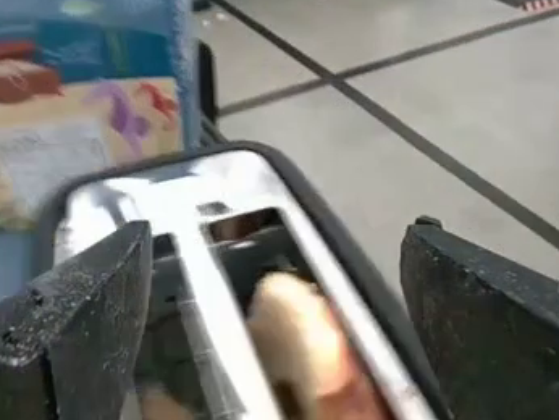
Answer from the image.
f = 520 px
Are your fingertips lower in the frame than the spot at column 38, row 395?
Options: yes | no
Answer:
no
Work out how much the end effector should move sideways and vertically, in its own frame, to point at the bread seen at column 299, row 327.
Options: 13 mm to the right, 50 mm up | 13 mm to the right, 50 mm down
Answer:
13 mm to the right, 50 mm down
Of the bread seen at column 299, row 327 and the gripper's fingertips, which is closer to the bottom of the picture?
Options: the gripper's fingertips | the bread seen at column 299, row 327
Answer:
the bread seen at column 299, row 327
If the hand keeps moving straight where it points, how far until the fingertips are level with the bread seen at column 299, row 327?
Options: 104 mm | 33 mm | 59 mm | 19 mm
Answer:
33 mm
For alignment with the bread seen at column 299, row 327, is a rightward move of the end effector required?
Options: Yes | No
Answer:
Yes
